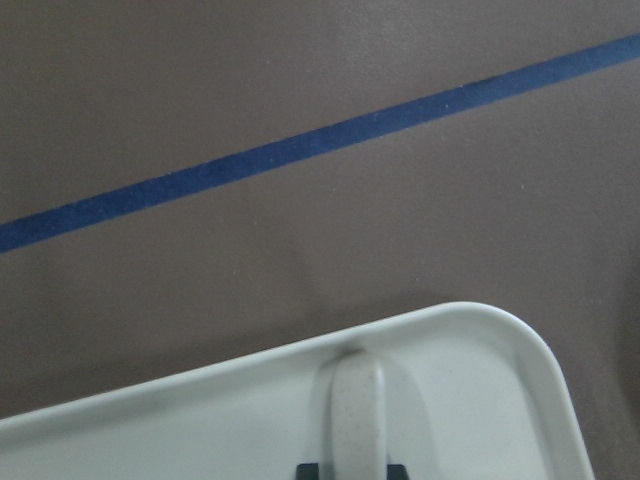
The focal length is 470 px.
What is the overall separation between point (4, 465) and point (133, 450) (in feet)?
0.14

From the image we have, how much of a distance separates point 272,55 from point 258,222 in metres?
0.07

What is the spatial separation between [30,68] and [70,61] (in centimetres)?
1.5

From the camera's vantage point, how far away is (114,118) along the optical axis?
0.17 m

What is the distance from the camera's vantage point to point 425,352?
0.539ft

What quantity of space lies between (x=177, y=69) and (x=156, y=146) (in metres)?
0.03

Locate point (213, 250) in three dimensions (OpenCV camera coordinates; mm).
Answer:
(-39, 3, 168)

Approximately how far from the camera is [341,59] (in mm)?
182

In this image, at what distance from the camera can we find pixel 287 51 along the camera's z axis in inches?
7.13

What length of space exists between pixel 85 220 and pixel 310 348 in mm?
93

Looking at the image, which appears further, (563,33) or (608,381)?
(563,33)

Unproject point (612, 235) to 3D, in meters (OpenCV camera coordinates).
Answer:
(0.111, -0.003, 0.176)

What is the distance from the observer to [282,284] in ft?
0.55

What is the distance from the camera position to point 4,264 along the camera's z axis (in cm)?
16.3

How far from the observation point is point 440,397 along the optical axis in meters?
0.16

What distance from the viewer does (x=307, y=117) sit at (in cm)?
17.7

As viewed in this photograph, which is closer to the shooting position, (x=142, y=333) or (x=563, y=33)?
(x=142, y=333)

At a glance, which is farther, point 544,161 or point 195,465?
point 544,161

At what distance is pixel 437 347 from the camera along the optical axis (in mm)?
164

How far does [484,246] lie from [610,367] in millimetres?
63

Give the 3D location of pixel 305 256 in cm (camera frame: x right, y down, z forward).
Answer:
(-0.5, 0.5, 16.9)
